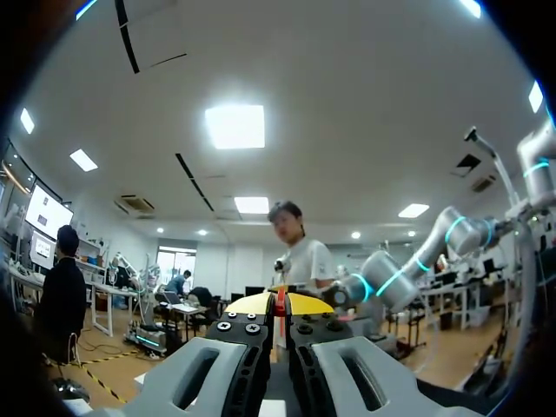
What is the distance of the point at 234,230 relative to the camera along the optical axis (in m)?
4.309

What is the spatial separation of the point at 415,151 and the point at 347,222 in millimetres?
2416

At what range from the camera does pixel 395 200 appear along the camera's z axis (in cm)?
322.6

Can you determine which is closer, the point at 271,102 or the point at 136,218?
the point at 271,102

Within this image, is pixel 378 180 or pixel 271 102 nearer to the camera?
pixel 271 102

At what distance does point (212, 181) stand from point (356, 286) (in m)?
2.631

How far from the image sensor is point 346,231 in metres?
4.518

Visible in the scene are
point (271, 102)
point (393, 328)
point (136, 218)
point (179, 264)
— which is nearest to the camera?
point (271, 102)

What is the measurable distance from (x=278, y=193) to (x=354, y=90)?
2.008 m

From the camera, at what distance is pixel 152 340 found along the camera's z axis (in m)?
1.511

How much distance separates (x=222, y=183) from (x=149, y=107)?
5.360ft

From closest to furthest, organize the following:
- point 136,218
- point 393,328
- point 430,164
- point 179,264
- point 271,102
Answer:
point 271,102
point 430,164
point 393,328
point 136,218
point 179,264

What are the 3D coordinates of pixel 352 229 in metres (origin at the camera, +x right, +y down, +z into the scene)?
(1.783, 0.384, 4.442)

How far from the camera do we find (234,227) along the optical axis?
4.145m

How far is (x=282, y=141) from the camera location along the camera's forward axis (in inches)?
78.90

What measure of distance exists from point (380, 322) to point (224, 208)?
3352mm

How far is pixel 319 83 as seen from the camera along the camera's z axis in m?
1.323

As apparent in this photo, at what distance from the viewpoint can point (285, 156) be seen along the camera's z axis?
224.9 cm

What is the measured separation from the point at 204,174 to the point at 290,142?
132.8 centimetres

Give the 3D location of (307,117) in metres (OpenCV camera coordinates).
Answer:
(0.266, -0.997, 1.696)

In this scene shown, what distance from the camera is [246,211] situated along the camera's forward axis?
356.1cm

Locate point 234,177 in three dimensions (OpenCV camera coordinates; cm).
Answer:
(-69.4, -54.6, 262.1)
